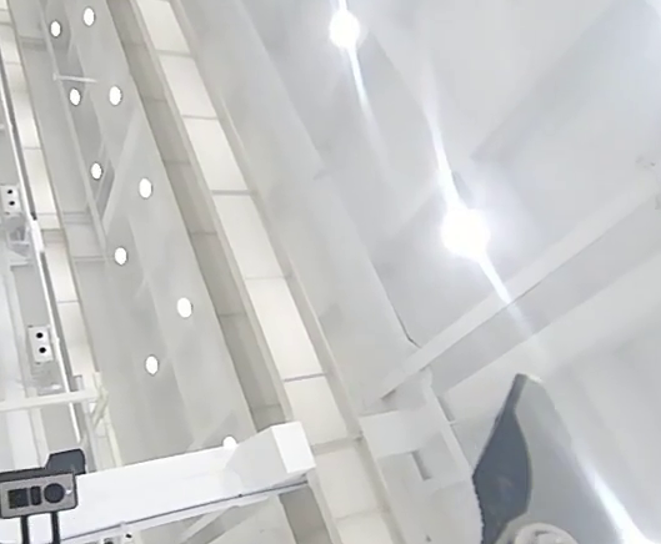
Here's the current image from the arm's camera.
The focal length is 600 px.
Is pixel (x=586, y=533) in excess of 0.04 m from the lens? Return a boolean.
true
Does pixel (x=270, y=476) fall at a range of less than 7 m from the camera? Return a boolean.
true
Taking depth into account, what's the distance between pixel (x=270, y=476) and pixel (x=189, y=84)?
about 3.84 m
What's the camera's distance to pixel (x=81, y=202)?
about 7.07 m
